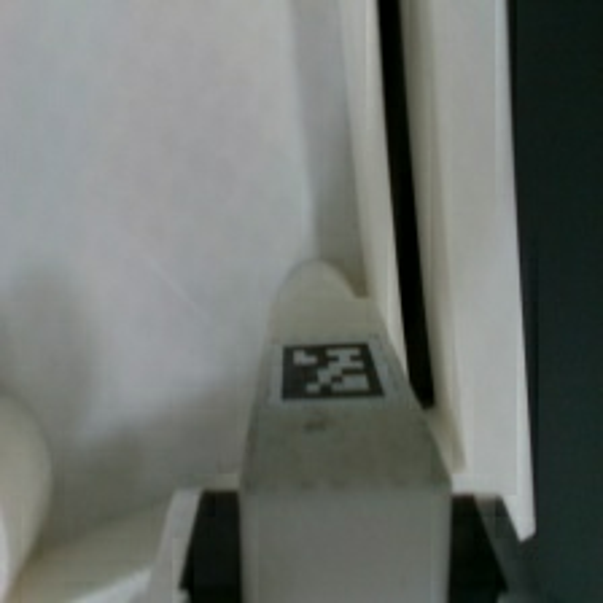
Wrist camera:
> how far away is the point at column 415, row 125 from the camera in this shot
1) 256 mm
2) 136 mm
2) 136 mm
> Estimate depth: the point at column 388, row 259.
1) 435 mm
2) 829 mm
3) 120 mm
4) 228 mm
3) 120 mm
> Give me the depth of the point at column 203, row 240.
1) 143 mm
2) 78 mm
1) 143 mm
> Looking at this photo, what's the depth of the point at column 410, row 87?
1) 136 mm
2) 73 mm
1) 136 mm
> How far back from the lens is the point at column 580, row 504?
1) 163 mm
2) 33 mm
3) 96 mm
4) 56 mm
1) 163 mm
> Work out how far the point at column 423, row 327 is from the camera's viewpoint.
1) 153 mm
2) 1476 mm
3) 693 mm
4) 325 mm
1) 153 mm
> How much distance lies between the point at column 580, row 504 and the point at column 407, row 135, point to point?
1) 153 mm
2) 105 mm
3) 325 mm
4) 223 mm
2) 105 mm
